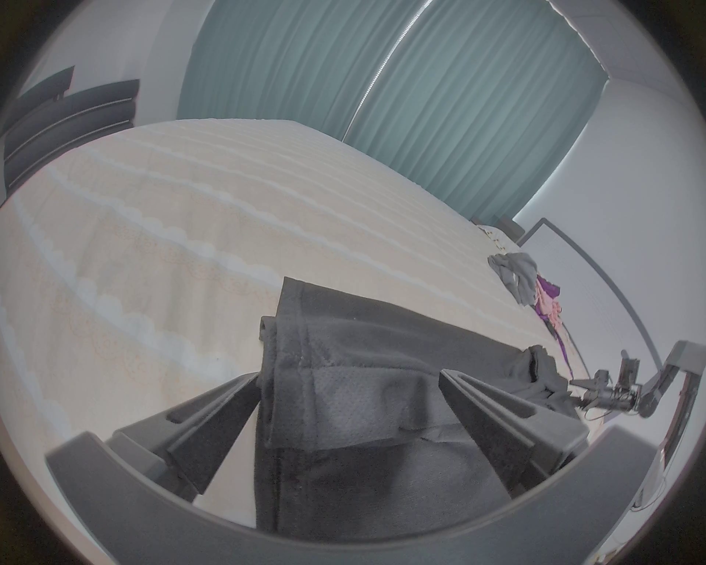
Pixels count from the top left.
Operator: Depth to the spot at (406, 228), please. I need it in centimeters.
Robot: 36.1 centimeters.
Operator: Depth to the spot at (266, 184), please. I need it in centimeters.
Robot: 23.2 centimeters.
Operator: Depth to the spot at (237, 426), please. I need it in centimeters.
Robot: 6.2 centimeters.
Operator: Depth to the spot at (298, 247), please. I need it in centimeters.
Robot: 18.1 centimeters.
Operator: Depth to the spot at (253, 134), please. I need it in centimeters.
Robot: 38.6 centimeters.
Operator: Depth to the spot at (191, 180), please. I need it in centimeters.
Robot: 16.7 centimeters.
